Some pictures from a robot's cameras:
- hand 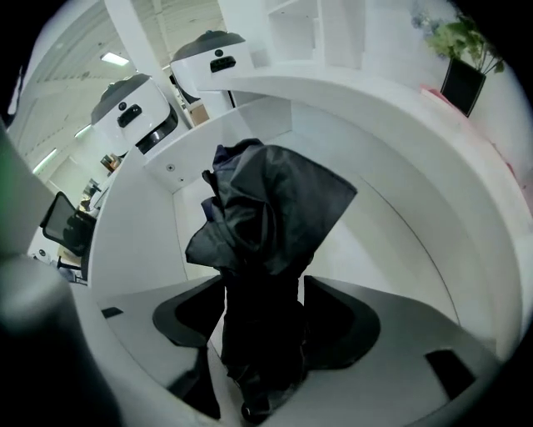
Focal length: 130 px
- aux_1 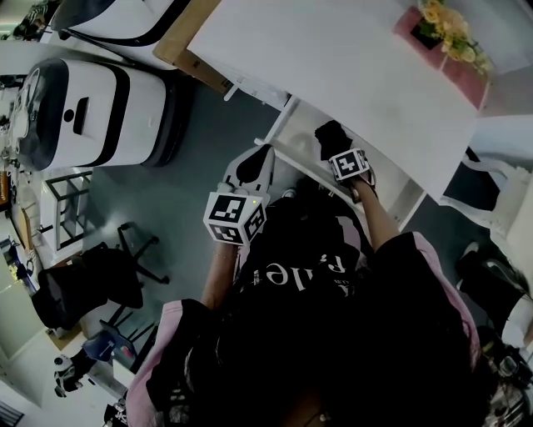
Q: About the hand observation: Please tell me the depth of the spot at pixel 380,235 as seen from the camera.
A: 0.141 m
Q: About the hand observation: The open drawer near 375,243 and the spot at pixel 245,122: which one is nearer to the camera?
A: the open drawer near 375,243
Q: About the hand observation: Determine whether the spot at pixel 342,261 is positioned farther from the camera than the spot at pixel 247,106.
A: no
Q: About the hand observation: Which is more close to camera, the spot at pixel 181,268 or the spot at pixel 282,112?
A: the spot at pixel 181,268
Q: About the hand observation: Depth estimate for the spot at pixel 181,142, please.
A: 0.166 m
